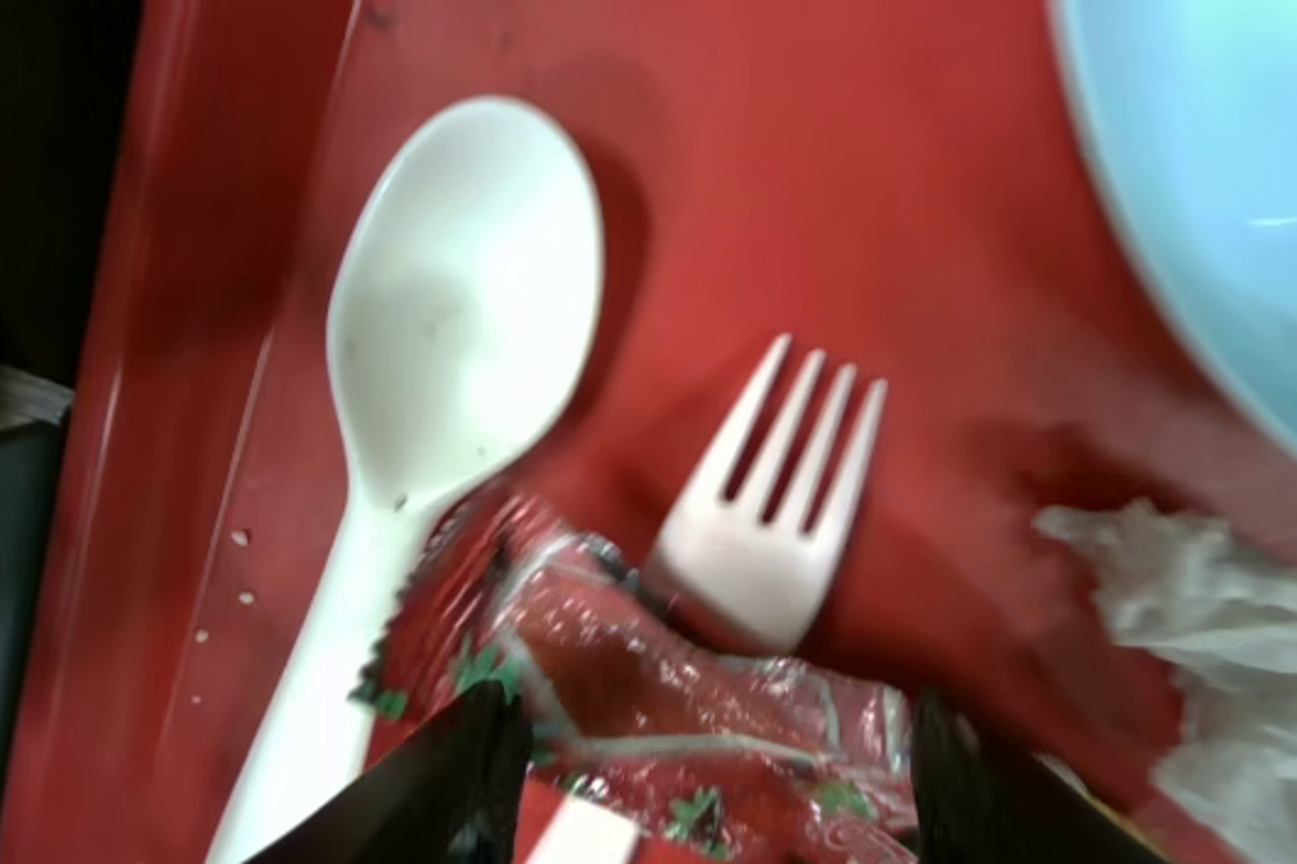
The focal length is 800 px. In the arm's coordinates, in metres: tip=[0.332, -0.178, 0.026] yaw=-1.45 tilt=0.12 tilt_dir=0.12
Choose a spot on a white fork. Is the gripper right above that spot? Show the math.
White fork: pixel (742, 564)
Going straight down, the gripper lands at: (713, 646)
Offset right in the picture ≈ 0.004 m
Offset up in the picture ≈ 0.009 m
Picture right, in the arm's axes = (cos(yaw), sin(yaw)) = (cos(-1.45), sin(-1.45)) = (0.121, -0.993)
Picture up, in the arm's axes = (-sin(yaw), cos(yaw)) = (0.993, 0.121)
Move = offset right × picture right + offset up × picture up = 0.004 × (0.121, -0.993) + 0.009 × (0.993, 0.121) = (0.009, -0.003) m
Target = tip + move = (0.332, -0.178) + (0.009, -0.003) = (0.341, -0.181) m
Distance to move = √(0.009² + (-0.003)²) = 0.009 m
Lined up (within 0.02 m)? 0.009 < 0.02, so yes
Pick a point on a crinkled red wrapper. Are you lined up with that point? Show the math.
Crinkled red wrapper: pixel (742, 750)
Going straight down, the gripper lands at: (713, 646)
Offset right in the picture ≈ 0.004 m
Offset up in the picture ≈ -0.014 m
Picture right, in the arm's axes = (cos(yaw), sin(yaw)) = (cos(-1.45), sin(-1.45)) = (0.121, -0.993)
Picture up, in the arm's axes = (-sin(yaw), cos(yaw)) = (0.993, 0.121)
Move = offset right × picture right + offset up × picture up = 0.004 × (0.121, -0.993) + (-0.014) × (0.993, 0.121) = (-0.013, -0.006) m
Target = tip + move = (0.332, -0.178) + (-0.013, -0.006) = (0.319, -0.184) m
Distance to move = √((-0.013)² + (-0.006)²) = 0.014 m
Lined up (within 0.02 m)? 0.014 < 0.02, so yes
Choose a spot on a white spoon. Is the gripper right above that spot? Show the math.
White spoon: pixel (468, 280)
Going straight down, the gripper lands at: (713, 646)
Offset right in the picture ≈ -0.032 m
Offset up in the picture ≈ 0.048 m
Picture right, in the arm's axes = (cos(yaw), sin(yaw)) = (cos(-1.45), sin(-1.45)) = (0.121, -0.993)
Picture up, in the arm's axes = (-sin(yaw), cos(yaw)) = (0.993, 0.121)
Move = offset right × picture right + offset up × picture up = -0.032 × (0.121, -0.993) + 0.048 × (0.993, 0.121) = (0.044, 0.038) m
Target = tip + move = (0.332, -0.178) + (0.044, 0.038) = (0.376, -0.140) m
Distance to move = √(0.044² + 0.038²) = 0.058 m
Lined up (within 0.02 m)? 0.058 ≥ 0.02, so no
